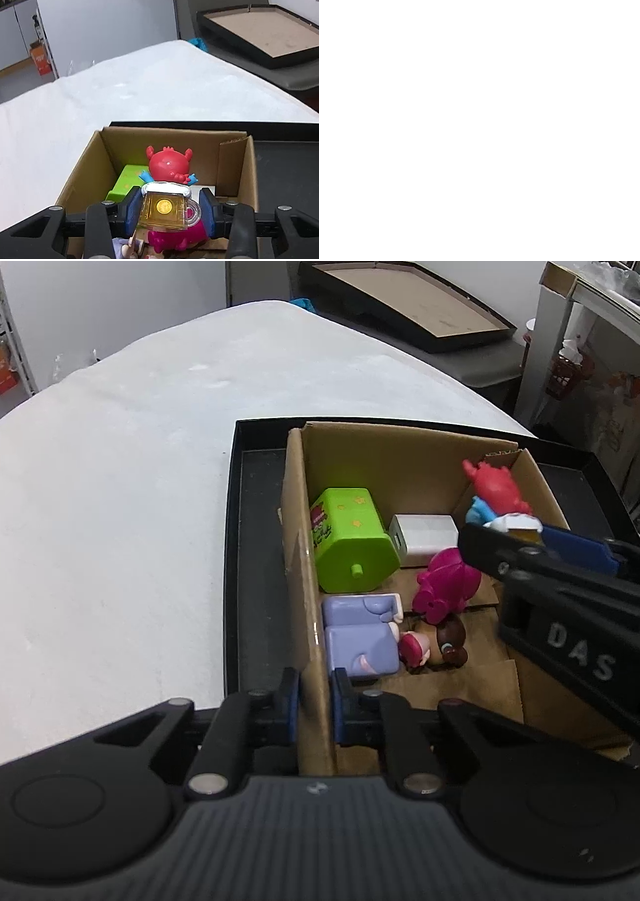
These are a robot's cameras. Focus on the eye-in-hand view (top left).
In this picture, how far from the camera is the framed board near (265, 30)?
about 697 millimeters
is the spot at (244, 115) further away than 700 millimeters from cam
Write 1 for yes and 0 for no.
0
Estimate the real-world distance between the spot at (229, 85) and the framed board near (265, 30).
about 384 millimeters
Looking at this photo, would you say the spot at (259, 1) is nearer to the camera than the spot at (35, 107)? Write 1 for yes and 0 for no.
0
